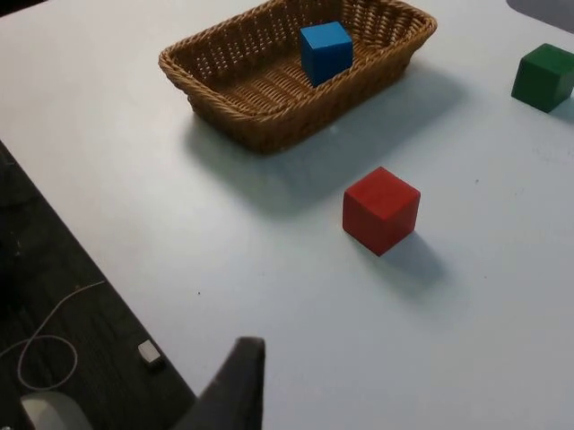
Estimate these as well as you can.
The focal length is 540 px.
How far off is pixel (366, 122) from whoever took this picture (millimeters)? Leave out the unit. 631
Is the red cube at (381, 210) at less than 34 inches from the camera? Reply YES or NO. YES
